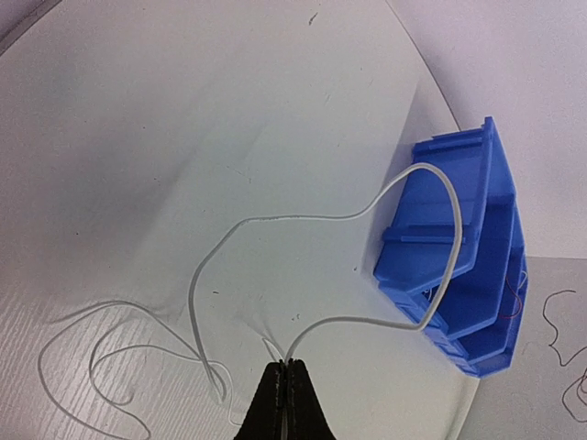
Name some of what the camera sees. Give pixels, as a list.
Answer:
- white cable (303, 217)

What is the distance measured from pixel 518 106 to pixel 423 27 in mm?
235

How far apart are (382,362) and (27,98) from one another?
1.410 ft

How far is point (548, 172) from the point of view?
520 millimetres

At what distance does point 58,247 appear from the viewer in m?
0.148

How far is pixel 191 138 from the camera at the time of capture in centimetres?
20.4

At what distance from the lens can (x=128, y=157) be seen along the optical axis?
0.579ft

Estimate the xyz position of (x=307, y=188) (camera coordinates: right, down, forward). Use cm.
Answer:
(2.0, -2.3, 26.9)

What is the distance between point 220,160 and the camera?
0.217 metres

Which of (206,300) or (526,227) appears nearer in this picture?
(206,300)

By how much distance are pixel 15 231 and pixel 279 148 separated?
0.202m

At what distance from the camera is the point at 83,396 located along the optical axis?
0.148 m

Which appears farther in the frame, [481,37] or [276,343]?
[481,37]

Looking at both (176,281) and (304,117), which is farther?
(304,117)

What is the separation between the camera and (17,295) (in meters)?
0.130

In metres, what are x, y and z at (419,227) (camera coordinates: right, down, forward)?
(0.141, 0.014, 0.305)

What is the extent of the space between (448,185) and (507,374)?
0.783m

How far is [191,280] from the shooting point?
0.202 m
